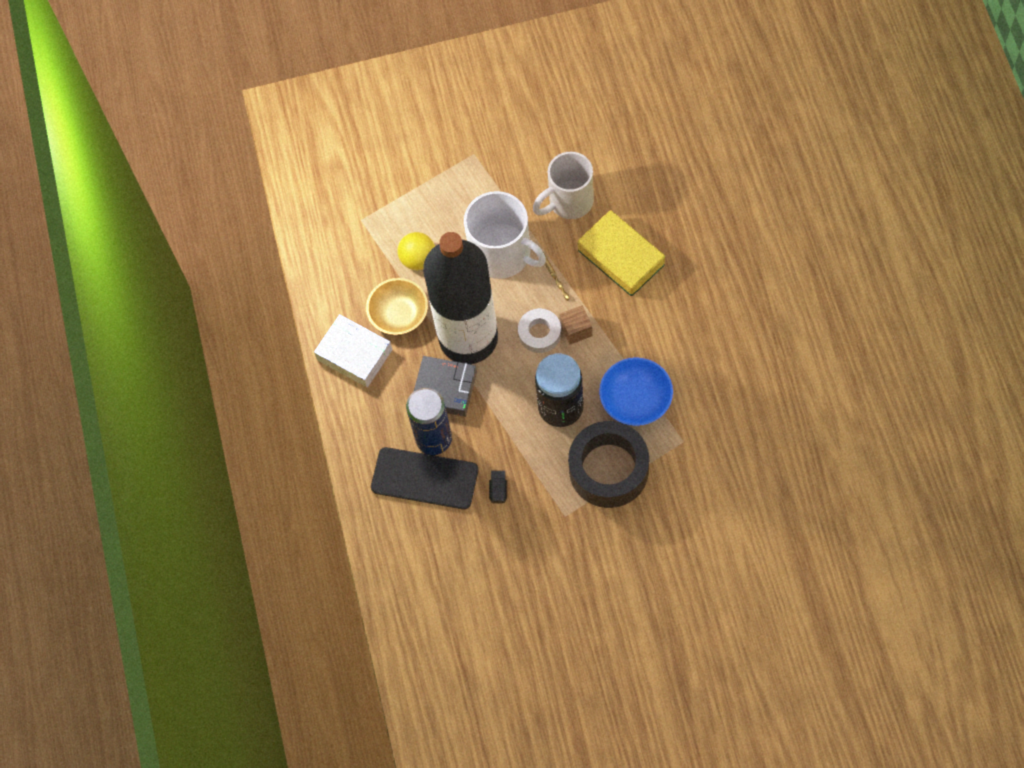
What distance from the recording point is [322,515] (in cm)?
332.7

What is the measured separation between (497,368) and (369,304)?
0.212m

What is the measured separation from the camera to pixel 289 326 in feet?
11.384

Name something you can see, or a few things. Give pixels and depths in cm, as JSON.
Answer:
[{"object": "bowl", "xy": [636, 391], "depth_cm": 270.9}, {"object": "plug", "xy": [498, 487], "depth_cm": 265.2}]

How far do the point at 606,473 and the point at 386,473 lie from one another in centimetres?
31.3

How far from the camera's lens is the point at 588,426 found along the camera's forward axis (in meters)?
2.646

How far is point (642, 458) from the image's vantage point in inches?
103.28

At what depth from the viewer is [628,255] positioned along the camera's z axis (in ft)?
9.061

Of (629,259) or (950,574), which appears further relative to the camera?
(629,259)

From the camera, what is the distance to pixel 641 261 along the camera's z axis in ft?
9.046

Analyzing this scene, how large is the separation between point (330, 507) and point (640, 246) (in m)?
0.870

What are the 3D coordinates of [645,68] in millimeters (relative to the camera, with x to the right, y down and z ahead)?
(207, -489, 2917)

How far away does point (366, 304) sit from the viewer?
9.152 ft

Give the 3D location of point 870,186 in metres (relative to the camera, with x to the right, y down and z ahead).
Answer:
(0.537, -0.296, 2.819)

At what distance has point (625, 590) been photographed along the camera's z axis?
2603 millimetres

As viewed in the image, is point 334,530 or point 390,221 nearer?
point 390,221

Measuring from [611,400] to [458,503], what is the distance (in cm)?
26.6

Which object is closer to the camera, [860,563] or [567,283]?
[860,563]
